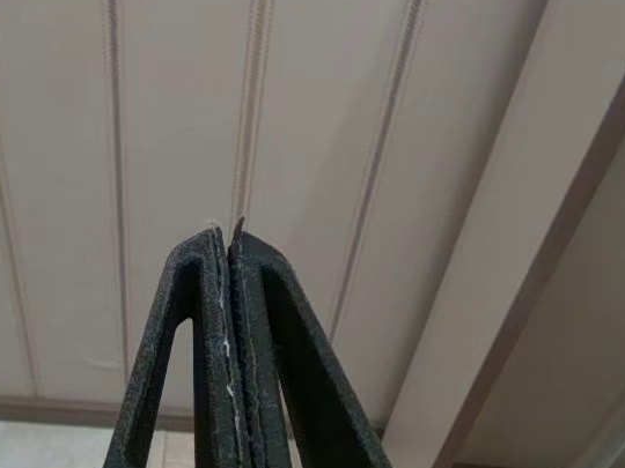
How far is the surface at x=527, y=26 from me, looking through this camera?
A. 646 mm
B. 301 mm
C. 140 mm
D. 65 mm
A

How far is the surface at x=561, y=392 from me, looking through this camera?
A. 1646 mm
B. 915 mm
B

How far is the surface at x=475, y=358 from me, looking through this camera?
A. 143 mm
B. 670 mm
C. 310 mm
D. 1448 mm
B

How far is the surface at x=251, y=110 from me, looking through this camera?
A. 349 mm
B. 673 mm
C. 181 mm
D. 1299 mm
B

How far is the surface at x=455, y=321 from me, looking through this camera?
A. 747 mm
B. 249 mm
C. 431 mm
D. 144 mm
A

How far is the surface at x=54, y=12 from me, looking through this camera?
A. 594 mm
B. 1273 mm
A

